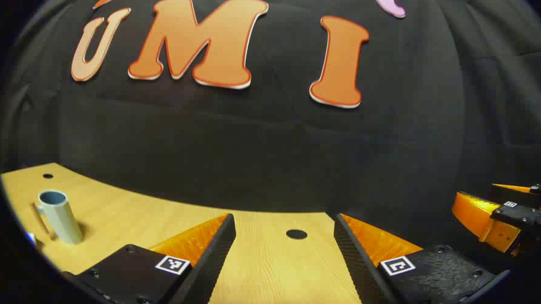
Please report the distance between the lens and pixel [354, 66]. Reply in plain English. Pixel [354, 66] is at a depth of 49.0 cm.
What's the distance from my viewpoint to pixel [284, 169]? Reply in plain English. Along the camera's viewing axis, pixel [284, 169] is 55.6 cm out.
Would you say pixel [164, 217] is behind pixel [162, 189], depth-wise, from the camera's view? Nope.
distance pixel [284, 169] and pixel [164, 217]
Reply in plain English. Straight-line distance, pixel [284, 169] to pixel [164, 217]: 39.4 cm.
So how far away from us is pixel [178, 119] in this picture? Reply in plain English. The range from the camera to pixel [178, 119] is 51.2 cm.
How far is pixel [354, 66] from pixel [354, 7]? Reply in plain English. The vector from pixel [354, 66] to pixel [354, 7] has a length of 27.6 cm.
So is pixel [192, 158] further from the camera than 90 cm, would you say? Nope.
